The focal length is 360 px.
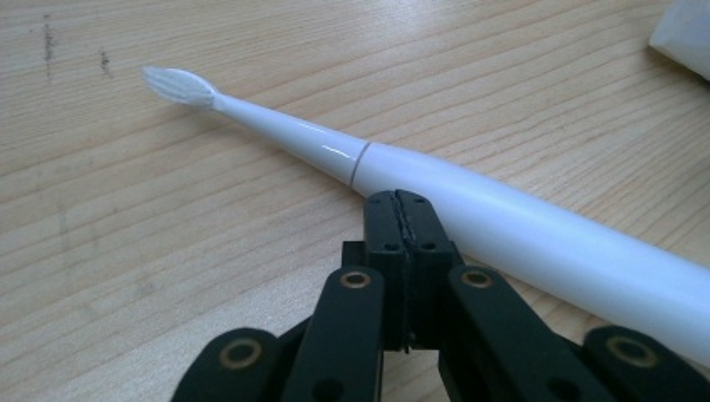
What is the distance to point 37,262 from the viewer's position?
0.114m

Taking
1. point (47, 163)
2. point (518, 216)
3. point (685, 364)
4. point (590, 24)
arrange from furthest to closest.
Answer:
point (590, 24)
point (47, 163)
point (518, 216)
point (685, 364)

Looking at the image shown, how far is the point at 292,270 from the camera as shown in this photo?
4.58 inches

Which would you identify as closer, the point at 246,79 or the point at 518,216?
the point at 518,216

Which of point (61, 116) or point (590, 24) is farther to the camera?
point (590, 24)

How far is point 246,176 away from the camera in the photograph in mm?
131

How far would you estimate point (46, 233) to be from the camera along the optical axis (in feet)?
0.389

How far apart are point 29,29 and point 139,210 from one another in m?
0.110

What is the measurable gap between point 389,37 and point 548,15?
0.081 metres

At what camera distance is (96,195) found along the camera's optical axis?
0.410 feet

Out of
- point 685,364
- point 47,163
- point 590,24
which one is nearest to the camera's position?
point 685,364

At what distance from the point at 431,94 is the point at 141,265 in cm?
12.4

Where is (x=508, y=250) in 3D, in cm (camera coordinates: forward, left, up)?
(10.5, -4.4, -1.4)

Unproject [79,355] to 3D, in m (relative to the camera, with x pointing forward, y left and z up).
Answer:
(0.103, 0.079, -0.044)

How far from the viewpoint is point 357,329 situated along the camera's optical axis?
0.058m

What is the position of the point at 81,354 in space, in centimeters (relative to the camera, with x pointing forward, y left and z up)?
(10.3, 7.9, -4.4)

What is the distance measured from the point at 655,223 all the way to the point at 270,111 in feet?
0.466

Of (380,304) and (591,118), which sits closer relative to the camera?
(380,304)

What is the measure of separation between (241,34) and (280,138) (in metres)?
0.071

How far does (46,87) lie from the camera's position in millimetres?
145

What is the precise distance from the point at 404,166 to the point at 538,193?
0.217 feet

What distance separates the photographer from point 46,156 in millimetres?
131

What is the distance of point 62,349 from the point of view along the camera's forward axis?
0.104 m
